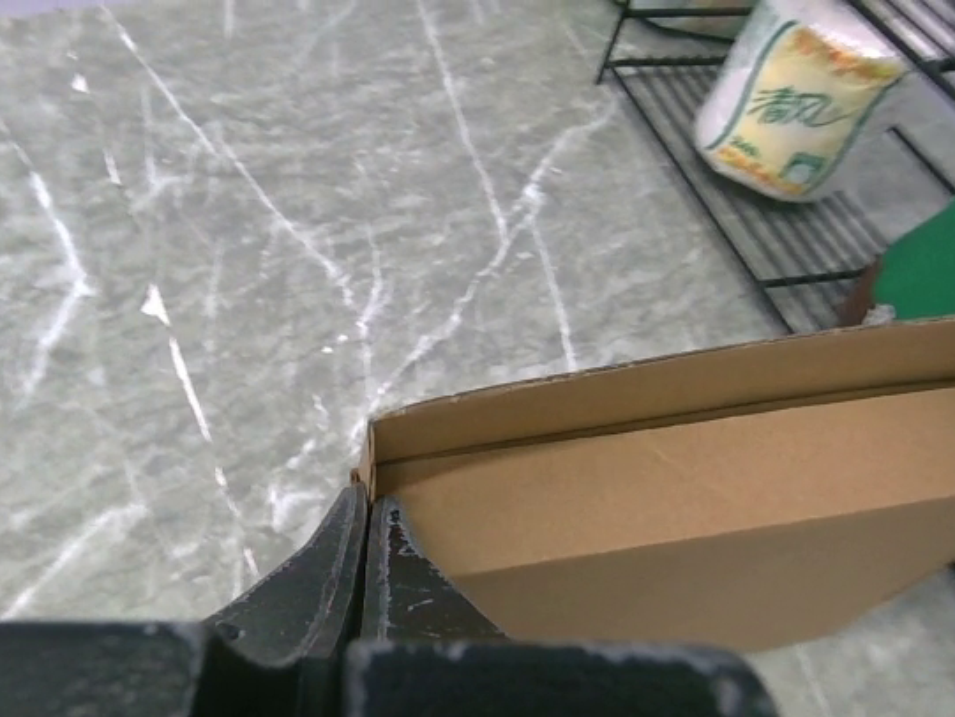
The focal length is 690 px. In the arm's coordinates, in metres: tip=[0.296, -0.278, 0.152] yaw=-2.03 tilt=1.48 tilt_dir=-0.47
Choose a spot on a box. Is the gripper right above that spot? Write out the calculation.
Box: at (736, 498)
Where the gripper would land: (344, 678)
Error right in the image ≈ 0.089 m
Error up in the image ≈ 0.013 m
Image right, in the arm's axes = (cos(yaw), sin(yaw)) = (cos(-2.03), sin(-2.03)) = (-0.443, -0.896)
Image up, in the arm's axes = (-sin(yaw), cos(yaw)) = (0.896, -0.443)
Move = error right × image right + error up × image up = 0.089 × (-0.443, -0.896) + 0.013 × (0.896, -0.443) = (-0.028, -0.086) m
Goal = tip + move = (0.296, -0.278) + (-0.028, -0.086) = (0.268, -0.364) m
Length of the move = √((-0.028)² + (-0.086)²) = 0.090 m
Lined up (within 0.02 m)? 0.090 ≥ 0.02, so no
